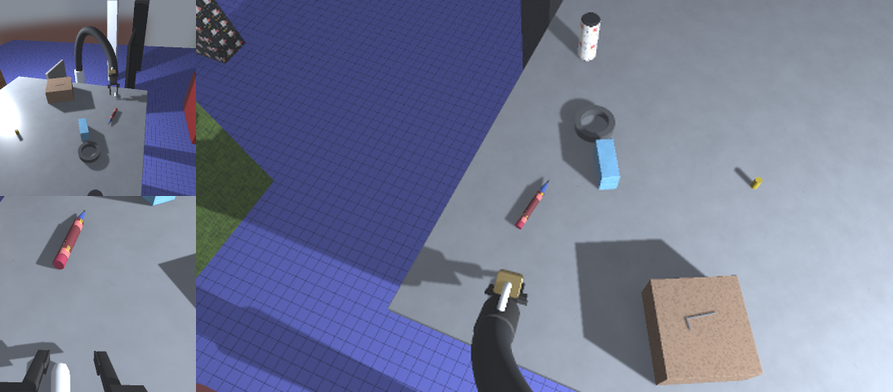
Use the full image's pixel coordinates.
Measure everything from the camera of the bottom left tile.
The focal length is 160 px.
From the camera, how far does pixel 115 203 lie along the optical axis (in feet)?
1.166

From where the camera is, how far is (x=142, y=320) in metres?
0.192

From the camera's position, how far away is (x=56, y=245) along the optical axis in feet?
0.903

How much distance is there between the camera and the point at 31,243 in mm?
278

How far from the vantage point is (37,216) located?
0.331 m

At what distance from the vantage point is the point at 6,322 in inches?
7.16

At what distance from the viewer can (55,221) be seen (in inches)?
12.54
